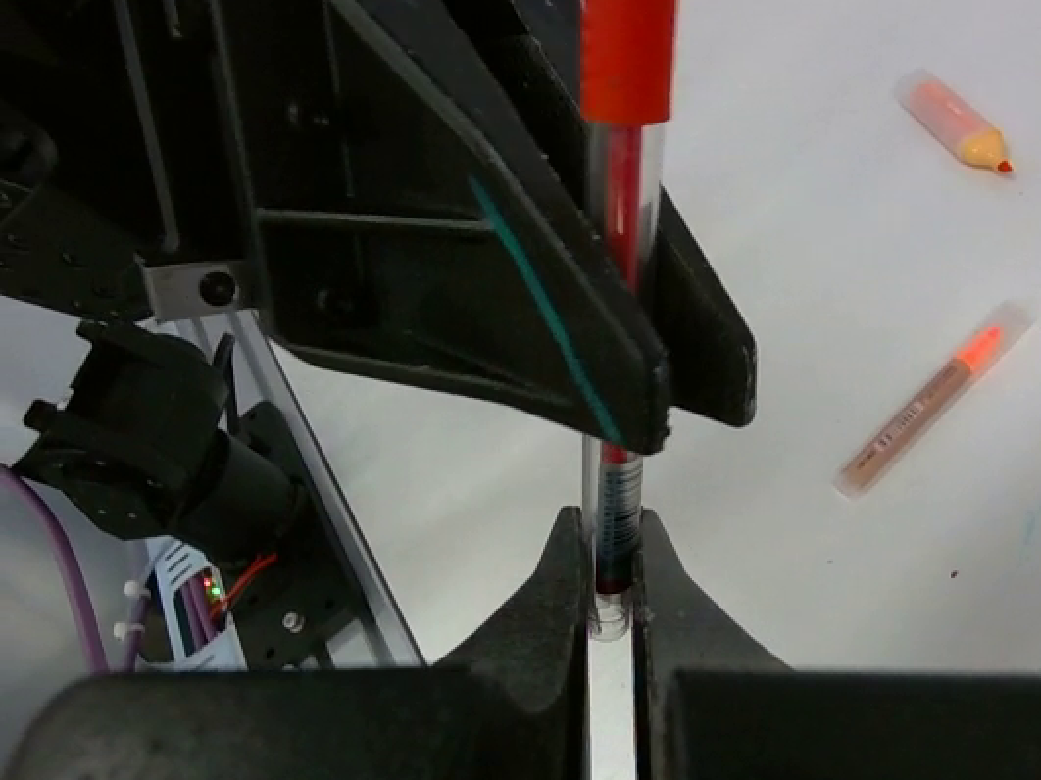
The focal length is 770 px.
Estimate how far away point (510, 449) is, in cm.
42.8
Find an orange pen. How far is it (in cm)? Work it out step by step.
Location: (1004, 328)
Endpoints: (841, 490), (1020, 311)
Span in the image = sqrt((1020 - 841)^2 + (490 - 311)^2) = 253 px
True span ≈ 12.1 cm
Distance from the camera = focal length * true span / span in the image = 770 * 12.1 / 253 = 36.8 cm
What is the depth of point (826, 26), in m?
0.527
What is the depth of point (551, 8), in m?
0.116
